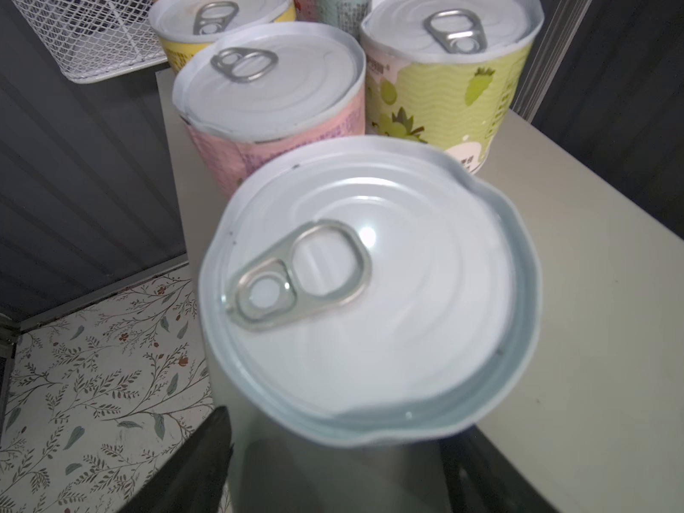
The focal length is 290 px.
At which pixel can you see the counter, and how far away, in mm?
[589,289], 125 mm

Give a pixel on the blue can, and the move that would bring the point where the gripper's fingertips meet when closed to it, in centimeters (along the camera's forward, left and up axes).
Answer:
[367,289], offset (-2.5, -0.9, 4.4)

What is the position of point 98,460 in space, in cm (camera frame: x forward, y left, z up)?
(40.5, 35.2, -27.6)

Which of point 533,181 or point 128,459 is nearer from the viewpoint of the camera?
point 533,181

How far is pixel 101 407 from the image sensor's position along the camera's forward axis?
441 mm

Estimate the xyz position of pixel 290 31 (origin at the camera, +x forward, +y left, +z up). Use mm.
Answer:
(130, 23, 95)

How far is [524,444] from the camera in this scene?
0.099 meters

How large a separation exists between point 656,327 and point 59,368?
719 millimetres

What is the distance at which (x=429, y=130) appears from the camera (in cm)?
13.1

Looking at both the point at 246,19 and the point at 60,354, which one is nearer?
the point at 246,19

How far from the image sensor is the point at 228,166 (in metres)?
0.107

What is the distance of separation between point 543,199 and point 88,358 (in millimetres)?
660

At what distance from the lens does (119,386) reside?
456mm

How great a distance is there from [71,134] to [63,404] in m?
0.390

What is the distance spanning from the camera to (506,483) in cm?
6.5

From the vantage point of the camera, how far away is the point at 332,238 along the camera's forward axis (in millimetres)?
76

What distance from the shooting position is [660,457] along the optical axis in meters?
0.095

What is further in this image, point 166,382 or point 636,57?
point 636,57

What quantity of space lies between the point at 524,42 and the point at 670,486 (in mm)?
146
